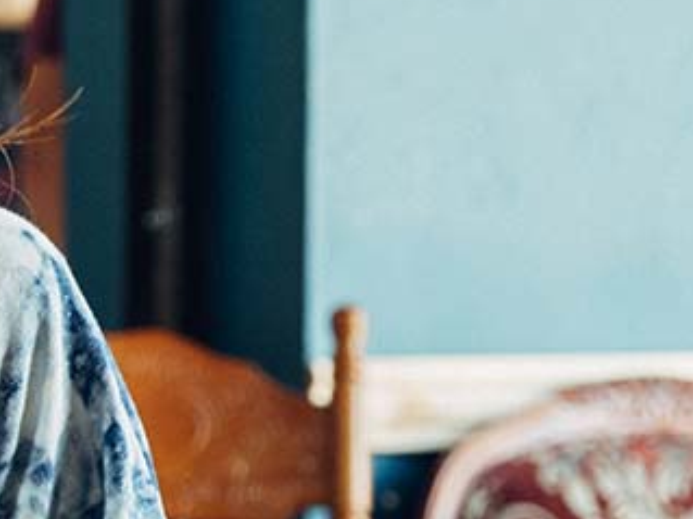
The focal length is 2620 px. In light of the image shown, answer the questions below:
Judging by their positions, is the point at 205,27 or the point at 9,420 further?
the point at 205,27

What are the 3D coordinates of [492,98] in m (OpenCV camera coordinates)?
(0.11, -0.13, 2.19)

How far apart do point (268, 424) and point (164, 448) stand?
0.28 ft

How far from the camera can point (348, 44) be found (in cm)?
210

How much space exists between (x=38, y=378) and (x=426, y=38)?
4.03 ft

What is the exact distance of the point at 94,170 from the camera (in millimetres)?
2313

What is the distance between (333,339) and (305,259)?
67 millimetres

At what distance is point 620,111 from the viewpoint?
2.25 metres

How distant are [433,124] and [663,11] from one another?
239 millimetres

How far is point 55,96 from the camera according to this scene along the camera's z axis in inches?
95.8

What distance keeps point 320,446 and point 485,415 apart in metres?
0.32

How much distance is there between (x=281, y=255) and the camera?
2.15 metres

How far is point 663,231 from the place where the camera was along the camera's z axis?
2291 mm

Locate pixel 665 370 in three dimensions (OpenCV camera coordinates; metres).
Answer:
(0.26, 0.09, 2.28)

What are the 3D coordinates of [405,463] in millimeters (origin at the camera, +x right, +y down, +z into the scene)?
(45, 166, 2171)

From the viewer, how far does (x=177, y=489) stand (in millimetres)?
1789

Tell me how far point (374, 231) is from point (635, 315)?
27 cm

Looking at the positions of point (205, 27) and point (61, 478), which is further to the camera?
point (205, 27)

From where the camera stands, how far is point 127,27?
223cm

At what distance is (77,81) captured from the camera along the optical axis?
234cm
